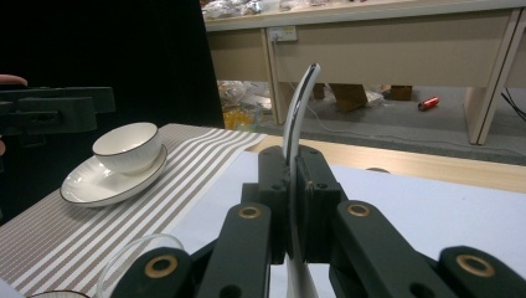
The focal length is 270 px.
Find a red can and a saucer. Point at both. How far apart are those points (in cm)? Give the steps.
Red can: pixel (428, 103), depth ≈ 186.9 cm
Saucer: pixel (96, 188), depth ≈ 47.9 cm
Gap in the image plane ≈ 150.2 cm
Depth gap = 186.9 − 47.9 = 139.0 cm
Straight-line distance = √(gap in the image plane² + depth gap²) = √(150.2² + 139.0²) = 204.6 cm
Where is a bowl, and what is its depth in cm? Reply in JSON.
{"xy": [120, 158], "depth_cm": 44.1}
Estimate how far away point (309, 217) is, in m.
0.077
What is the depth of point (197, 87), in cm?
144.9
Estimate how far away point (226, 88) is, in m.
2.531
